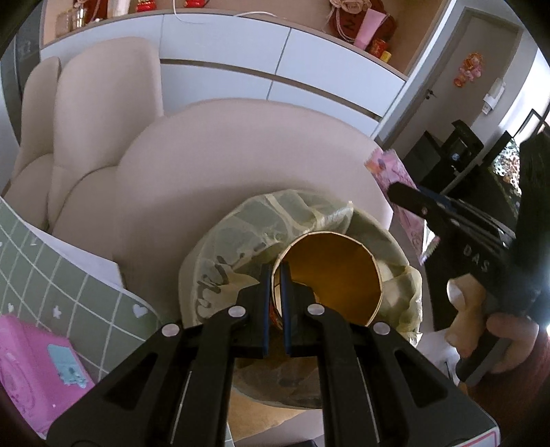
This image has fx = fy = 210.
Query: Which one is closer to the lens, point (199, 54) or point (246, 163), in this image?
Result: Point (246, 163)
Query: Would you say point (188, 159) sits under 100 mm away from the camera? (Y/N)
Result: N
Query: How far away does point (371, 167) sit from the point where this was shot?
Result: 154 mm
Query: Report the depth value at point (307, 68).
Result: 535 mm
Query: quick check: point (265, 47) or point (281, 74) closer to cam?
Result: Point (265, 47)
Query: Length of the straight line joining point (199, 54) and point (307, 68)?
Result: 352 mm
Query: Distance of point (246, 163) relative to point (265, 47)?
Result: 550 mm
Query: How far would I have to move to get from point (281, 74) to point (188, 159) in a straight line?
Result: 576 mm
